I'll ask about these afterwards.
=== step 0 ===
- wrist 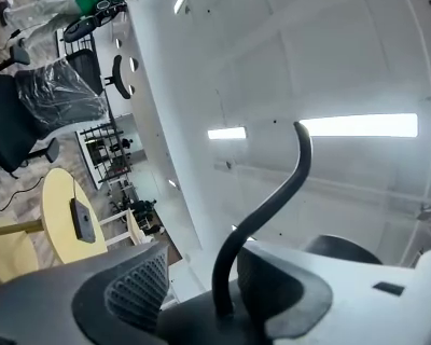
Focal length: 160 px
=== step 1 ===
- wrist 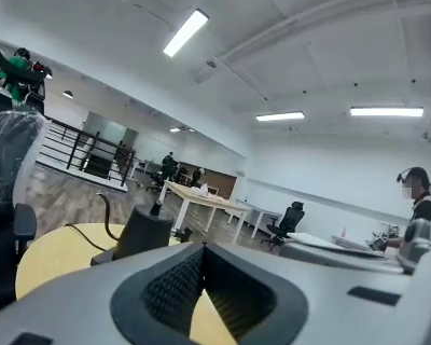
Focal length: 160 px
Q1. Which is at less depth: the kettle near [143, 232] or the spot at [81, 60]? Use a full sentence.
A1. Looking at the kettle near [143, 232] and the spot at [81, 60], what sits nearer the lens is the kettle near [143, 232].

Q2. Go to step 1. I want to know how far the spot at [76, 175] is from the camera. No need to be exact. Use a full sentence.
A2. The distance between the lens and the spot at [76, 175] is 9 feet.

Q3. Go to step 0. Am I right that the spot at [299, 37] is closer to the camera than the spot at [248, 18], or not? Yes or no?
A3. yes

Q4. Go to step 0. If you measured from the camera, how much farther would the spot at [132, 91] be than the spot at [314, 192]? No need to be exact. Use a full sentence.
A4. Seen from the camera, the spot at [132, 91] lies further off than the spot at [314, 192] by about 11 feet.

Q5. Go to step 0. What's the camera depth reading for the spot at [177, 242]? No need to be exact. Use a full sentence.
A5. Seen from the camera, the spot at [177, 242] lies at a depth of 20 feet.

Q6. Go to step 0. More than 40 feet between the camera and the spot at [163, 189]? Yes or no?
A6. no

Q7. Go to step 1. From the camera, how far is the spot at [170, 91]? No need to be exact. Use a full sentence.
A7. The spot at [170, 91] is at a depth of 13 feet.

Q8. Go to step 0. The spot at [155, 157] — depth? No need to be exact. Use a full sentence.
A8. The z-distance from the camera to the spot at [155, 157] is 21 feet.

